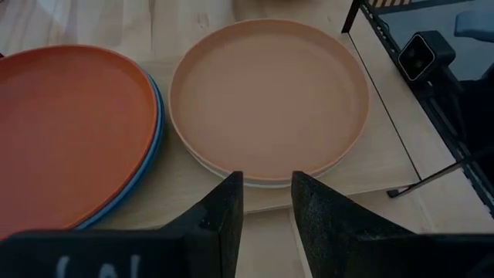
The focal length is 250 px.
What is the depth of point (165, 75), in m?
0.294
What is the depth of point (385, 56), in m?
0.363
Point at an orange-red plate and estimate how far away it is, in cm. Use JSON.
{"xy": [69, 123], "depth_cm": 23.1}
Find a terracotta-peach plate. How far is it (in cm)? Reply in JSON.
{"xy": [265, 96], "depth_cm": 27.5}
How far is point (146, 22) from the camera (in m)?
0.412
